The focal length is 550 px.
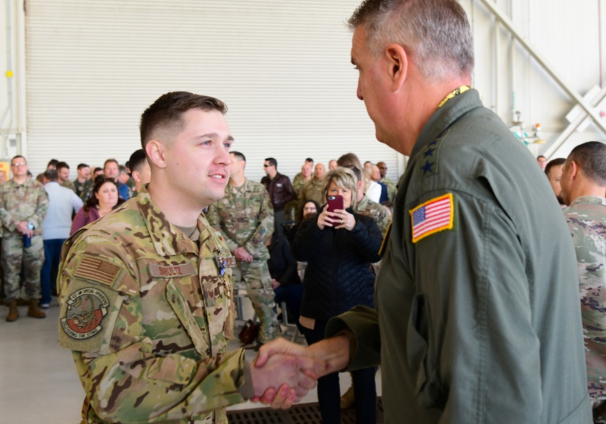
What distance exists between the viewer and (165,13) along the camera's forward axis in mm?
10703

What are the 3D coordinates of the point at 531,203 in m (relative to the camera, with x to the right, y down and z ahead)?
(0.44, -0.02, 1.08)

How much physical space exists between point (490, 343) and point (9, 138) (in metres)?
10.9

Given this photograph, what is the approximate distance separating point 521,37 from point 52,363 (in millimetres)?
10641

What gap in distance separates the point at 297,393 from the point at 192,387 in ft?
1.16

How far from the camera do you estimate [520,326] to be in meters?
0.97

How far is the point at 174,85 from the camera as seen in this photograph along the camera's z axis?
10.9 m

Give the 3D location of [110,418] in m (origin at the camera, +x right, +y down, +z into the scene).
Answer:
(-0.50, 0.53, 1.44)

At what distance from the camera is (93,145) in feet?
34.6

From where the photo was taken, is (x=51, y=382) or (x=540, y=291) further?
(x=51, y=382)

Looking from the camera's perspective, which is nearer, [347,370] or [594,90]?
[347,370]

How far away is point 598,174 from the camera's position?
9.49ft

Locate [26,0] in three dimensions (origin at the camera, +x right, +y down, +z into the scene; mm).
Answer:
(-5096, -3898, 10178)

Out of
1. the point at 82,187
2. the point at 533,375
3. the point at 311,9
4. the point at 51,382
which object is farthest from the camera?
the point at 311,9

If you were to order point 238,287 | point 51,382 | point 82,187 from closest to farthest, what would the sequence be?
point 51,382 < point 238,287 < point 82,187

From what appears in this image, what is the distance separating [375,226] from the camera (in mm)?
3526

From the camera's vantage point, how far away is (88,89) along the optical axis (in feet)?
34.4

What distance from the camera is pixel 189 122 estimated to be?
1.85 meters

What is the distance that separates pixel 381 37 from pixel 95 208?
4.89 m

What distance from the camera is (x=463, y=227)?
1001 millimetres

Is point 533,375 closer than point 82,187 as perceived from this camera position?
Yes

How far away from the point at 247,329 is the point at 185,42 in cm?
710

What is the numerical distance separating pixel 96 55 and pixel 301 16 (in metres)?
4.10
